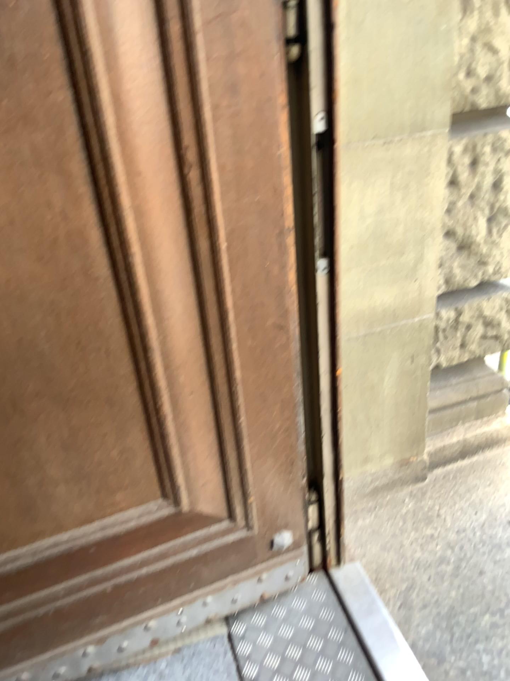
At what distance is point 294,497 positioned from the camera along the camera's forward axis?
1.45m

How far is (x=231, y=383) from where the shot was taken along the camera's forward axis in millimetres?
1220

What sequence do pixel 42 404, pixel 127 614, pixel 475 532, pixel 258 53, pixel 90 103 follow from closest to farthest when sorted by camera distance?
pixel 90 103 → pixel 258 53 → pixel 42 404 → pixel 127 614 → pixel 475 532

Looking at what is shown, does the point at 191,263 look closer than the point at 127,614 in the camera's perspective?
Yes

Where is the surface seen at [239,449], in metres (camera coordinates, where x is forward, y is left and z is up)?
(1.30, 0.04, -0.26)

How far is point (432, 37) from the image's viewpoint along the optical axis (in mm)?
1281

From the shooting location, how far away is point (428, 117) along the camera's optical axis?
1.36 m

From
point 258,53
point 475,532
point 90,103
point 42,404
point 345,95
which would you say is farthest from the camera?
point 475,532

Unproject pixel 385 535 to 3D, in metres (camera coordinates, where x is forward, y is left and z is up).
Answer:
(1.73, -0.40, -0.60)

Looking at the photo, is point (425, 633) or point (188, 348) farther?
point (425, 633)

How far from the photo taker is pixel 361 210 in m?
1.40

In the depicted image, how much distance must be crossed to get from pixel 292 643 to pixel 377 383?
74 cm

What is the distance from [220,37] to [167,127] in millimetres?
168

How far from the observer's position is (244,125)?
3.30 feet

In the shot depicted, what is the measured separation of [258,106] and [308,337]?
21.1 inches

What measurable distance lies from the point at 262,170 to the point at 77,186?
340mm

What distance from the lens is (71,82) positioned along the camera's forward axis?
869 millimetres

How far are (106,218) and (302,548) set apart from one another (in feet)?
3.47

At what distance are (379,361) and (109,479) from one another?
83 cm

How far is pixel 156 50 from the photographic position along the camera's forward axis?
2.98 feet

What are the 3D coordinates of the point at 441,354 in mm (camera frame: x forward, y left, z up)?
(1802, -593, -49)

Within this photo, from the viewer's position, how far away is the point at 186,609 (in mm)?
1445
